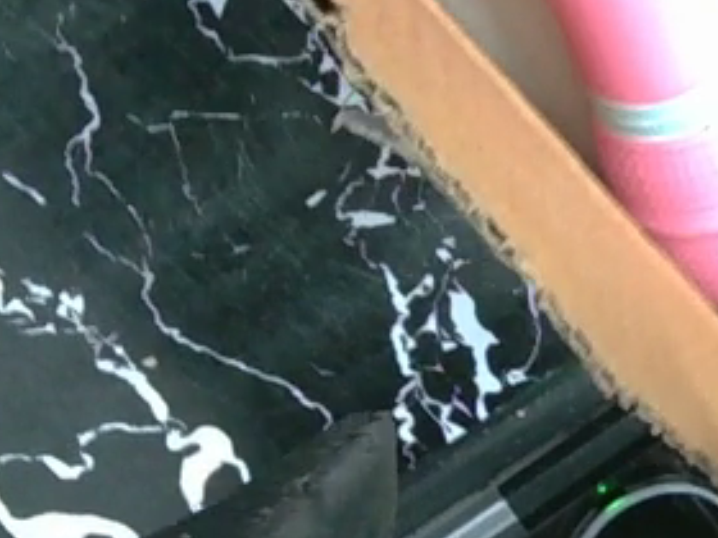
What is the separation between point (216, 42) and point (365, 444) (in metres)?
0.19

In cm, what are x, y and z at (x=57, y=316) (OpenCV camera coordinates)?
(-7.9, 1.3, 32.7)

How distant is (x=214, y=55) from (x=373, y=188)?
56 millimetres

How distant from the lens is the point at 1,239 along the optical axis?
0.32 meters

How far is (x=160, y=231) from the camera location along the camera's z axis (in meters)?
0.32

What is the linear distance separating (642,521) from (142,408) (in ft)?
0.51

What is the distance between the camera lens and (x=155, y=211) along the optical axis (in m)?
0.32

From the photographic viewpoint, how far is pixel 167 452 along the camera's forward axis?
345mm

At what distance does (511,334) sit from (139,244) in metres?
0.11

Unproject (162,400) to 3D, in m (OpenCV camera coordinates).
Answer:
(-0.054, 0.038, 0.339)

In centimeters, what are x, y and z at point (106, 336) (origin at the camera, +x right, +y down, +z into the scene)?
(-6.7, 1.9, 33.1)

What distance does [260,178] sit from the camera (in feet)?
1.06

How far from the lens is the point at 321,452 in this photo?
0.13 m

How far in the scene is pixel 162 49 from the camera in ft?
1.01

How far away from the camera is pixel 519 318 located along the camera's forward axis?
13.71 inches

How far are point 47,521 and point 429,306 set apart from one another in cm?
12.6

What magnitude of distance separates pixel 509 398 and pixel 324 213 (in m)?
0.09

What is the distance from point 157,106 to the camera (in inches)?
12.31
